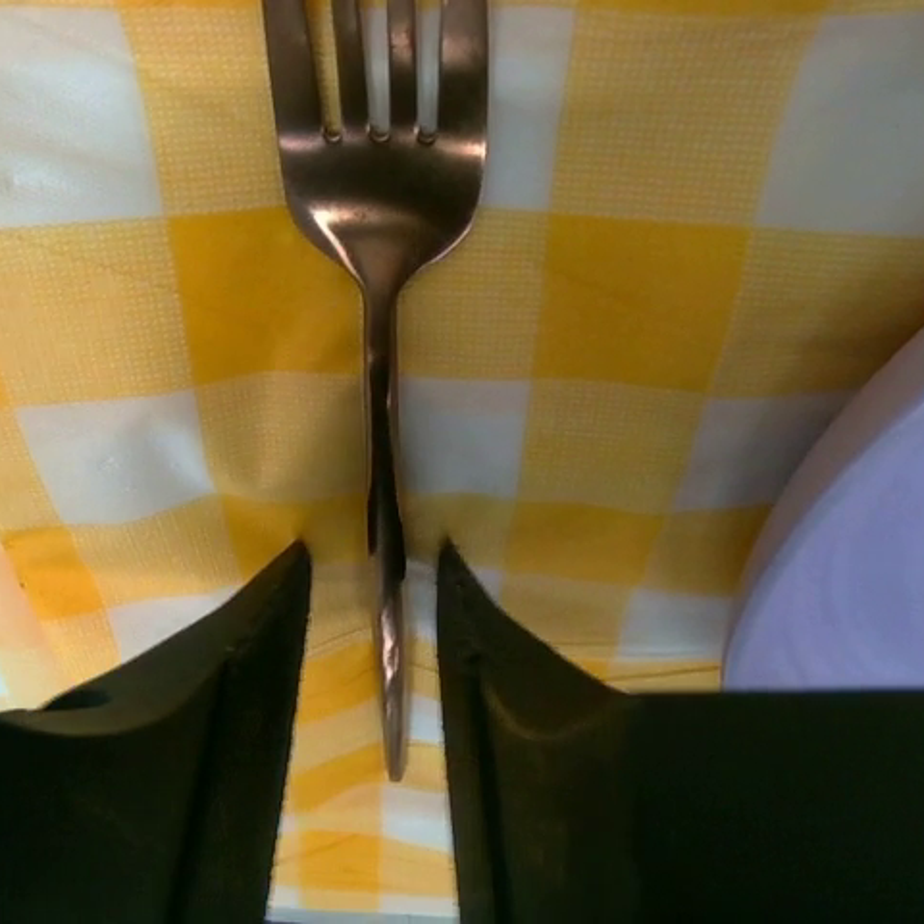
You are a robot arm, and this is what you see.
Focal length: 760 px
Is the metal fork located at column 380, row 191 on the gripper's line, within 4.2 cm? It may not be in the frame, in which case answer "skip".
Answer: No
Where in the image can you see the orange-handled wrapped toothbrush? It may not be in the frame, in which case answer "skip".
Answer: skip
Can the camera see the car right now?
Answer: No
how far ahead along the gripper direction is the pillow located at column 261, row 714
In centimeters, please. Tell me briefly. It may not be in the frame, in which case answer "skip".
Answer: skip
